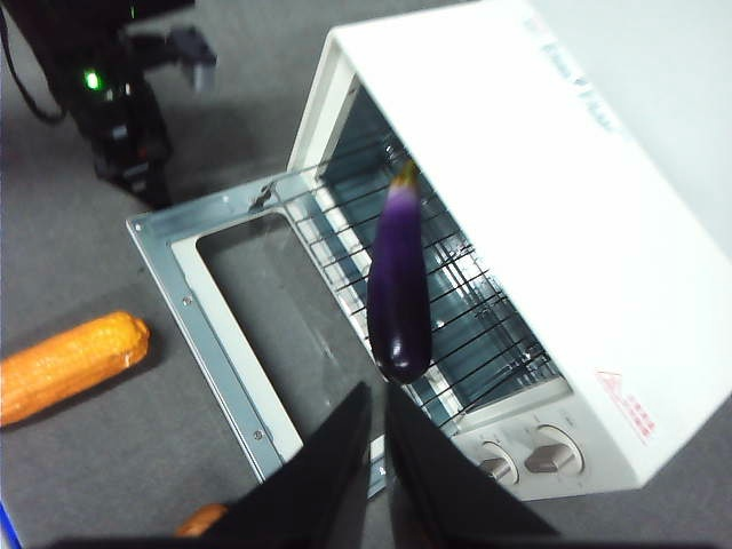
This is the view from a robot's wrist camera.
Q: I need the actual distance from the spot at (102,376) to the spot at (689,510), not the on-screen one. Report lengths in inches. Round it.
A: 23in.
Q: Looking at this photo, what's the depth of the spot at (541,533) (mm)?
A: 65mm.
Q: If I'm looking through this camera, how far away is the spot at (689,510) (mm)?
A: 544mm.
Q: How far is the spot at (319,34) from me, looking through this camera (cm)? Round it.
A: 66cm.
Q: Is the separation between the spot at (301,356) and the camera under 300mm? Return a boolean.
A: False
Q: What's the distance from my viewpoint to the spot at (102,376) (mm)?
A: 389mm.
